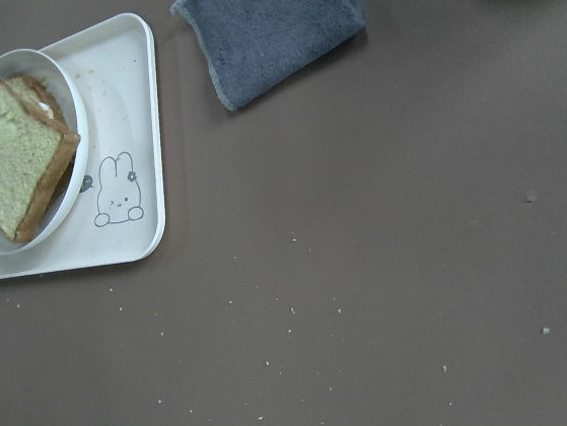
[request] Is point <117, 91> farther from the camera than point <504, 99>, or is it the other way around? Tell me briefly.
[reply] Between point <117, 91> and point <504, 99>, the greater distance from the camera belongs to point <117, 91>.
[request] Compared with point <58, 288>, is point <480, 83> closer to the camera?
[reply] yep
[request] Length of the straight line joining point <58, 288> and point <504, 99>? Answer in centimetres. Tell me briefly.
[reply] The direct distance between point <58, 288> and point <504, 99> works out to 42.1 cm.
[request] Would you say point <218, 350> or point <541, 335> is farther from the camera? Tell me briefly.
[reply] Depth comparison of point <218, 350> and point <541, 335>: the farther is point <218, 350>.
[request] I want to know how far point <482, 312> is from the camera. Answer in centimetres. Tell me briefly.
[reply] Point <482, 312> has a depth from the camera of 28.2 cm.
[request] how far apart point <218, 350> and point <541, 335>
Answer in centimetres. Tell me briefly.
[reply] Point <218, 350> and point <541, 335> are 22.7 cm apart.
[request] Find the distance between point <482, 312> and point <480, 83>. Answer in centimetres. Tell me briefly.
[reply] The actual distance between point <482, 312> and point <480, 83> is close to 14.2 cm.
